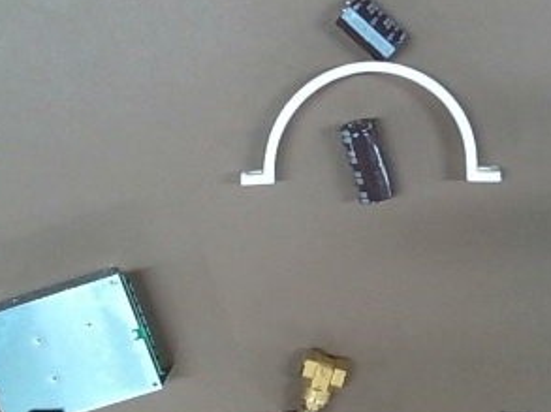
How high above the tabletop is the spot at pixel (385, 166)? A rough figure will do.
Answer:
15mm.
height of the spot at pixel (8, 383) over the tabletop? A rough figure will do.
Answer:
36mm.
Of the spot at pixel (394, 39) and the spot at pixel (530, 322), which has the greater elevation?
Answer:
The spot at pixel (394, 39).
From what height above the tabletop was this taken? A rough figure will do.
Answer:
572mm.
